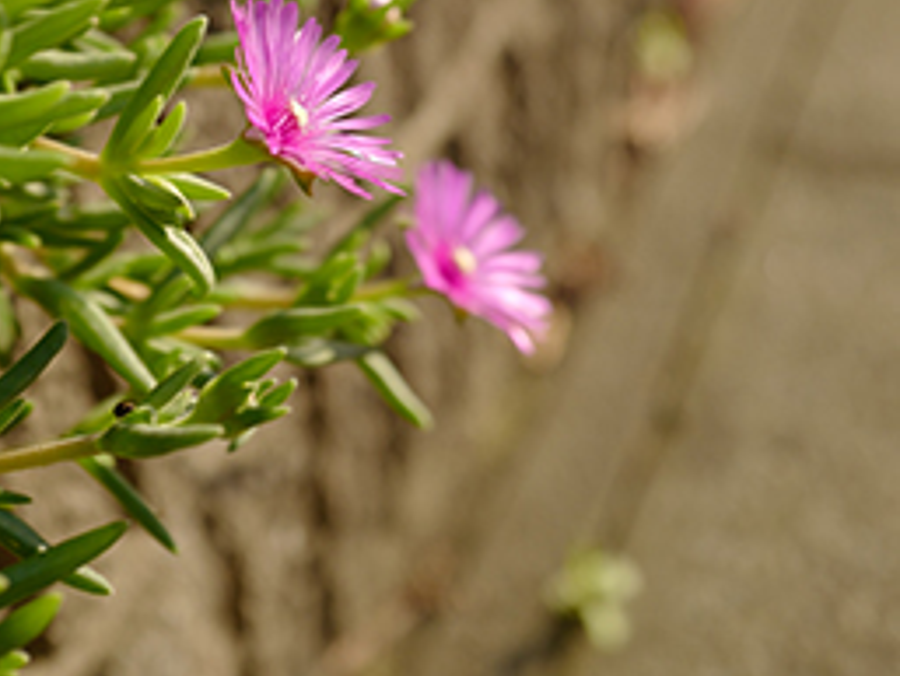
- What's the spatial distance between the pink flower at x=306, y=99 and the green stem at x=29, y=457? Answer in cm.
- 8.0cm.
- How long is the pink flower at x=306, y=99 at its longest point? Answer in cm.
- 4.5cm.
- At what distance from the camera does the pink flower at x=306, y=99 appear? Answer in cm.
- 45.3cm.
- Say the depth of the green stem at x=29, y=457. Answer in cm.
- 44.5cm.
